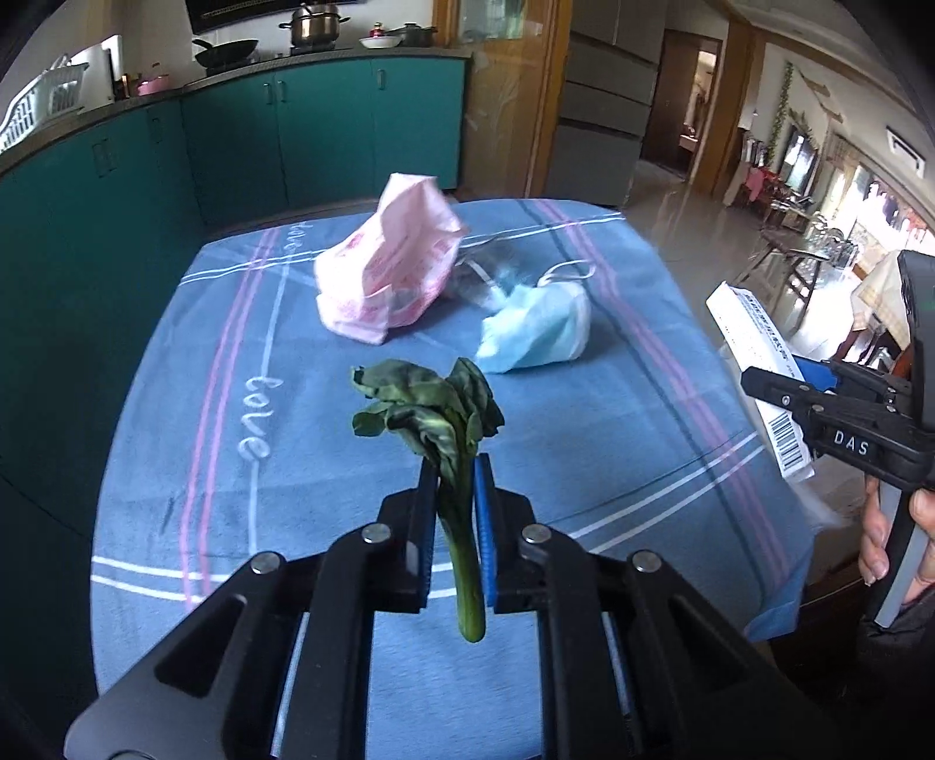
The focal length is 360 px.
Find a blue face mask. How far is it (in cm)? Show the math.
Pixel: (543, 325)
Opposite edges: (523, 285), (538, 365)
Span in pixels = √((538 - 523)² + (365 - 285)²) = 81 px
Physical span ≈ 5.3 cm
Depth = focal length · physical span / span in pixels = 360 · 5.3 / 81 = 23.6 cm
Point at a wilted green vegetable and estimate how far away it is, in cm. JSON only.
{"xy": [443, 418], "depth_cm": 12.0}
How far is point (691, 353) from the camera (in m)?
0.274
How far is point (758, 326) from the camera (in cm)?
16.8
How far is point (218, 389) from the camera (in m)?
0.221
